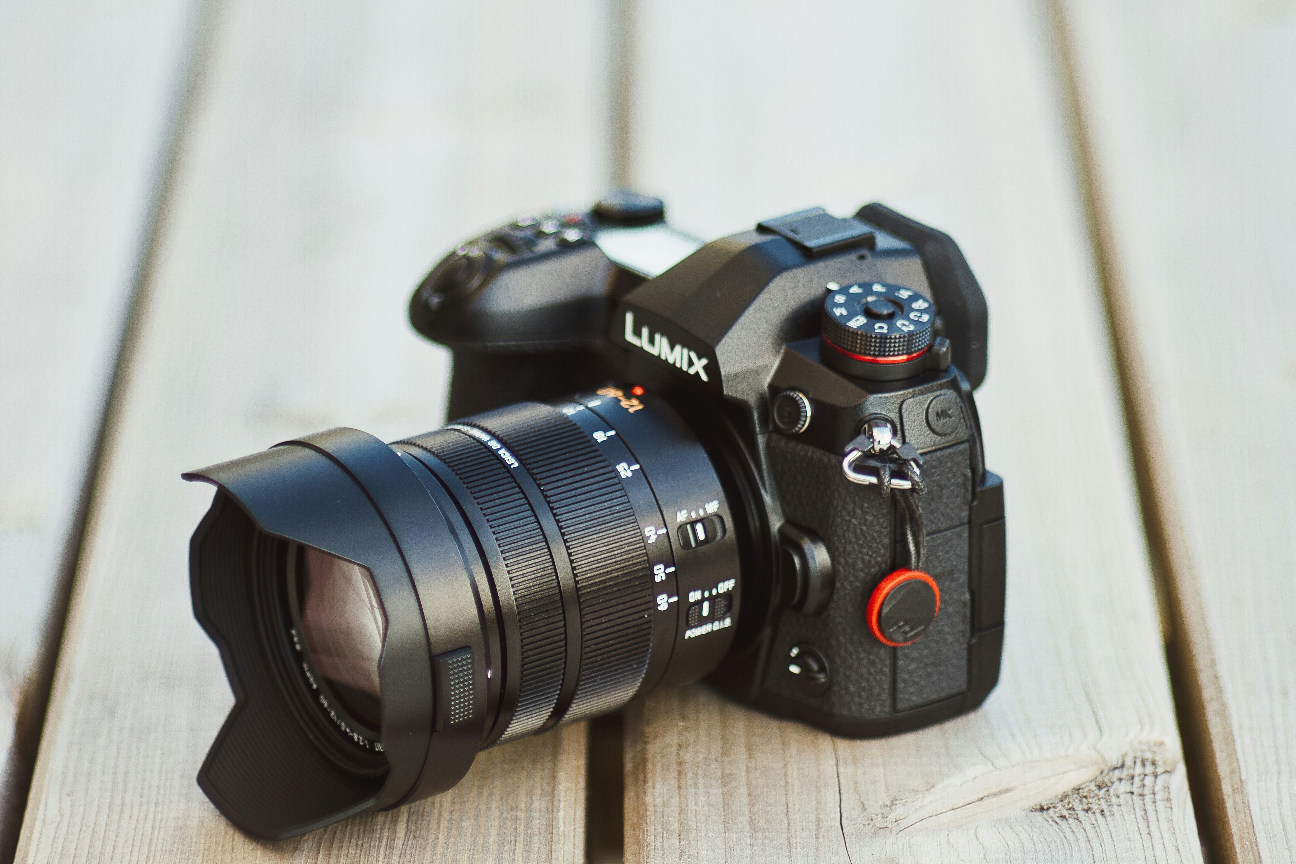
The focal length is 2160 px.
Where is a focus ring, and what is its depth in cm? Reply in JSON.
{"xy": [589, 551], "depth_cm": 43.8}
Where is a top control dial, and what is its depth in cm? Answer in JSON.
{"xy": [878, 321], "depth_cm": 44.3}
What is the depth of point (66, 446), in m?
0.567
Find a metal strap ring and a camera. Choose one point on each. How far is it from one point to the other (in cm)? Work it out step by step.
Metal strap ring: at (868, 477), depth ~ 44.2 cm
Camera: at (618, 509), depth ~ 44.4 cm
Gap across the image ~ 5.2 cm
Depth gap = 44.4 - 44.2 = 0.2 cm
Straight-line distance = sqrt(gap across the image**2 + depth gap**2) = sqrt(5.2**2 + 0.2**2) = 5.2 cm
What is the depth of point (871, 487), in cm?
44.7
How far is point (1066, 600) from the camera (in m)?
0.522
